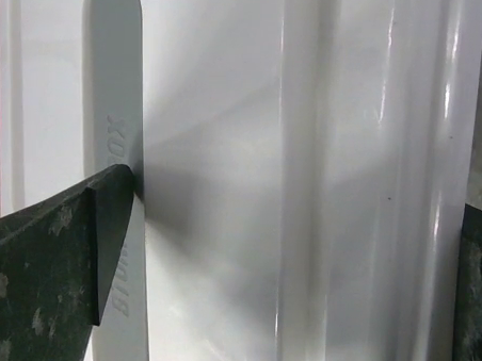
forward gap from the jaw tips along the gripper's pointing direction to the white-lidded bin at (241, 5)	0.7 inches
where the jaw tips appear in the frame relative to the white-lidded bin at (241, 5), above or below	below
